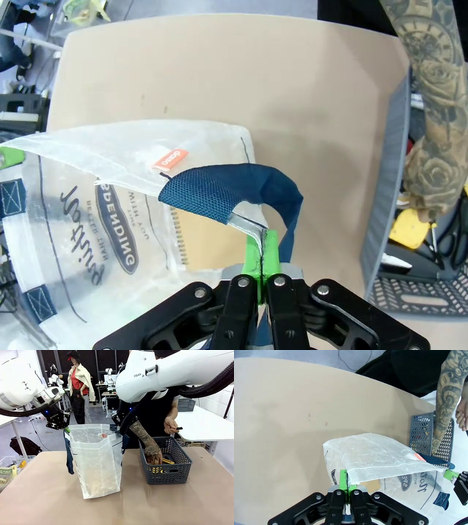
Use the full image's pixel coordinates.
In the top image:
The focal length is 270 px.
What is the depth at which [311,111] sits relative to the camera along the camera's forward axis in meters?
0.285

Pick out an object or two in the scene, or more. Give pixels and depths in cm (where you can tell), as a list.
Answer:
- brown spiral notebook (212, 244): 32.2 cm
- navy strap handle (227, 193)

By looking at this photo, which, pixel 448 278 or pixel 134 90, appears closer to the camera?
pixel 448 278

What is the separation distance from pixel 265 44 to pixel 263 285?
0.287 metres

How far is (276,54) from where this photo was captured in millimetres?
294

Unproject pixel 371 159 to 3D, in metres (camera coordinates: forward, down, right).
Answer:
(0.265, -0.026, 0.157)

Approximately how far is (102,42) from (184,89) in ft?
0.683

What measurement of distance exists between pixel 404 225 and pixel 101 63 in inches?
19.38

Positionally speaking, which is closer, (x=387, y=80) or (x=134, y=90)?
(x=387, y=80)

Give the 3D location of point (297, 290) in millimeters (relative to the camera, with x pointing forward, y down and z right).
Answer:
(101, 44, 28)

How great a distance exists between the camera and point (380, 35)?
9.79 inches

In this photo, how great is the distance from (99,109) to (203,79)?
190mm

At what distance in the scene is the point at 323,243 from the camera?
0.945ft

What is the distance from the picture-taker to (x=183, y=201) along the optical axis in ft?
0.455

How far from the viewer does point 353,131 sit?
27.0cm

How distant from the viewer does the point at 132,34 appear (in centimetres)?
36.3

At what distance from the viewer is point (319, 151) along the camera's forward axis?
0.936 feet
